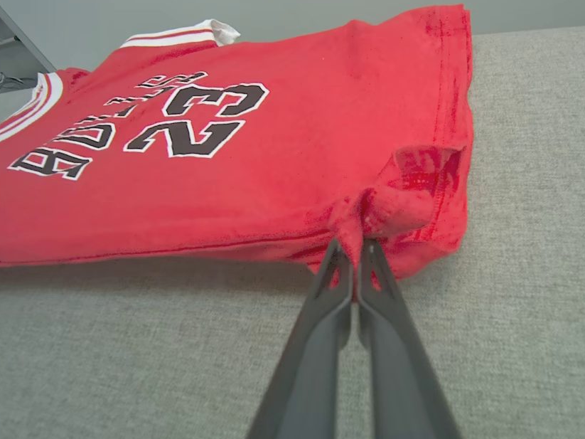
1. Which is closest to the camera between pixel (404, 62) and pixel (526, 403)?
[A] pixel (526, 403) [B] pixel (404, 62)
[A]
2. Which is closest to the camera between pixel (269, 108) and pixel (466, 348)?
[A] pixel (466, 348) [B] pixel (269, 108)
[A]
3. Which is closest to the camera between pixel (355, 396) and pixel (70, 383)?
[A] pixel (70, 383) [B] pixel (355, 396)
[B]
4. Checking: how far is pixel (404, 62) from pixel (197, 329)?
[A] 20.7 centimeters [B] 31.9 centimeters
[A]
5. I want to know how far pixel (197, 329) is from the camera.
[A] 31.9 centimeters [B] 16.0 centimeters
[B]
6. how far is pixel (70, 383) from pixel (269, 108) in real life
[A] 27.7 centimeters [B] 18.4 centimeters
[B]
